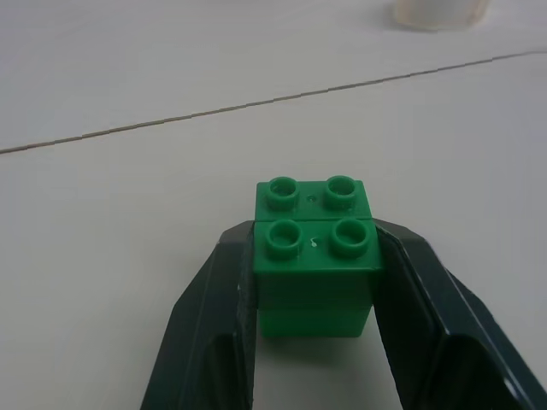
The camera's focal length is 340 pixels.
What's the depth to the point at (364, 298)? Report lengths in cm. 8.5 centimeters
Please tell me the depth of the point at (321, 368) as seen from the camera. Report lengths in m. 0.088 meters
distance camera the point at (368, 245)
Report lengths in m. 0.081 meters
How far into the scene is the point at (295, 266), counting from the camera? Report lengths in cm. 7.7 centimeters
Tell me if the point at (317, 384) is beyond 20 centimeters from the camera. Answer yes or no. No
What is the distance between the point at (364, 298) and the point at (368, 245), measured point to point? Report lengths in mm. 14 millimeters
